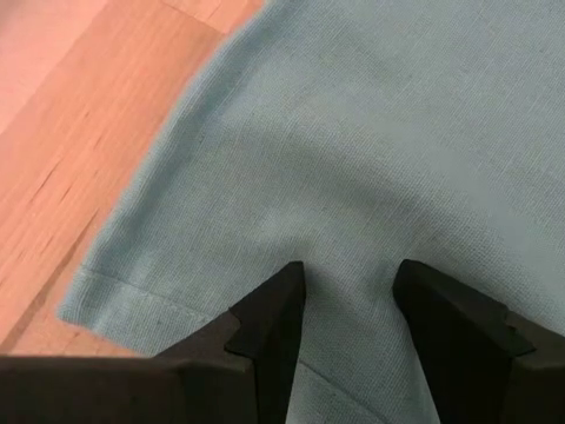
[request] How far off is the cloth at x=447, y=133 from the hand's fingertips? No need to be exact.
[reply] 5 cm
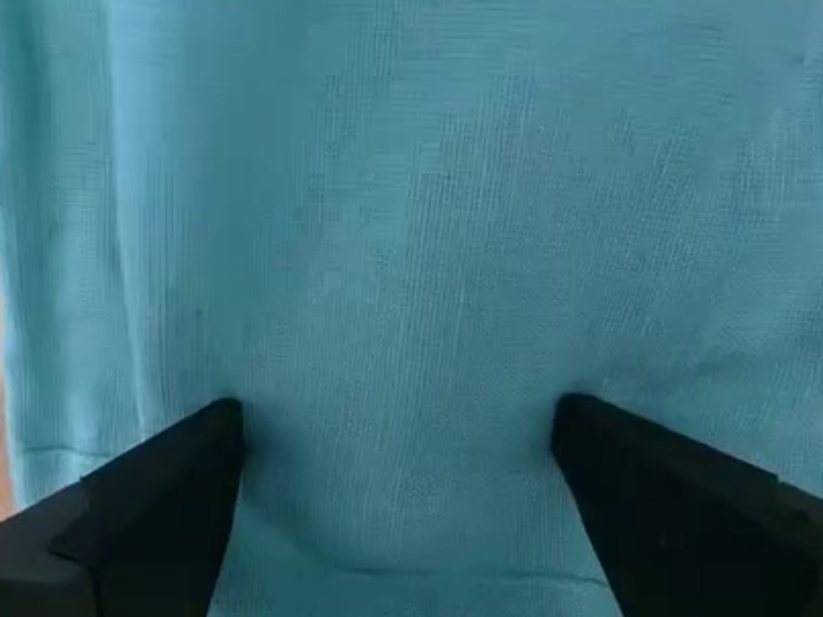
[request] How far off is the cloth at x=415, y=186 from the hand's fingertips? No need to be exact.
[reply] 4 cm
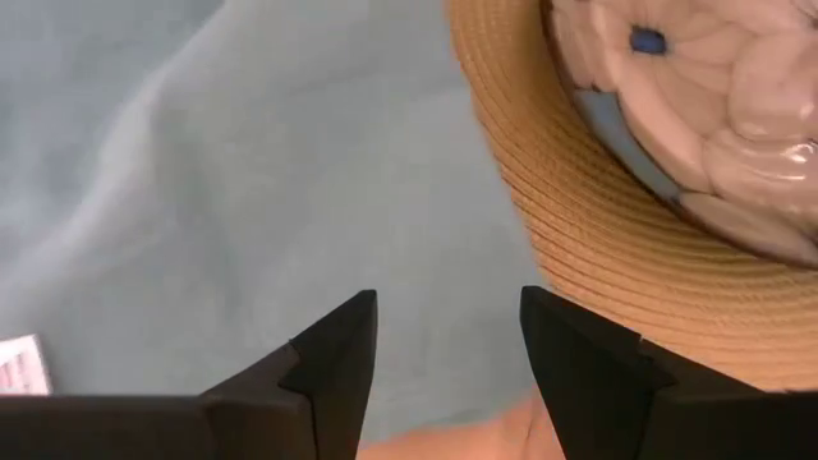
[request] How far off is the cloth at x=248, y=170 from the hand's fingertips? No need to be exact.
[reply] 11 cm
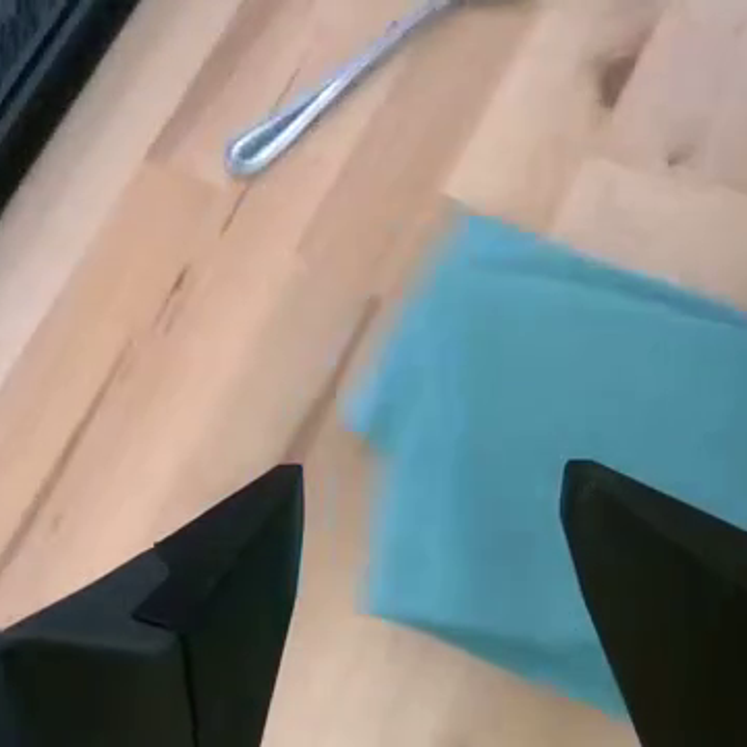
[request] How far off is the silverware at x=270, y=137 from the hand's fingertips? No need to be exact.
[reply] 22 cm
